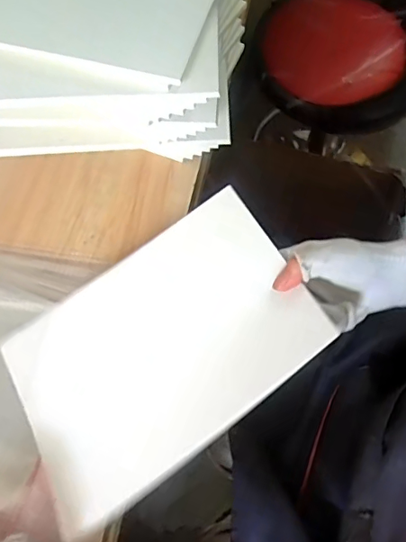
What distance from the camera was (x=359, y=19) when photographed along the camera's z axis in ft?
3.13

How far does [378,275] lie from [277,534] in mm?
258

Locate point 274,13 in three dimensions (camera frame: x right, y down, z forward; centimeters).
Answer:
(15.4, -55.6, 103.7)

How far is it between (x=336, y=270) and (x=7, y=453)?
329mm

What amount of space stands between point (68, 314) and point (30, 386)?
68 millimetres

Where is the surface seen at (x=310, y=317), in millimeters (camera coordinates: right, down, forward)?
(88, 36, 410)

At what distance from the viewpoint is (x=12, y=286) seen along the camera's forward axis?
53.8 cm

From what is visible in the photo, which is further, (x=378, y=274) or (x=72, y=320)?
(x=72, y=320)

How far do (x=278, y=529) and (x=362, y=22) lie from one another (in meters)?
0.91

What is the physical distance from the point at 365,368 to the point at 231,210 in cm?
21.9

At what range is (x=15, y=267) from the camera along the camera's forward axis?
21.47 inches

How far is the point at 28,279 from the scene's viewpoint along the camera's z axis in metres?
0.54

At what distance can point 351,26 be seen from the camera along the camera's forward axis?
979 millimetres

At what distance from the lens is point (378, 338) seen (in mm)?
523

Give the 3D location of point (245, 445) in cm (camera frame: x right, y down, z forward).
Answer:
(4.6, 16.9, 52.4)

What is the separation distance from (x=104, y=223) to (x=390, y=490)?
0.37 meters

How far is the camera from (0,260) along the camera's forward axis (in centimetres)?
55.1

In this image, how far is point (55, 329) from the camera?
50.7 centimetres

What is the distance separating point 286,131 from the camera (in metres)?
1.64
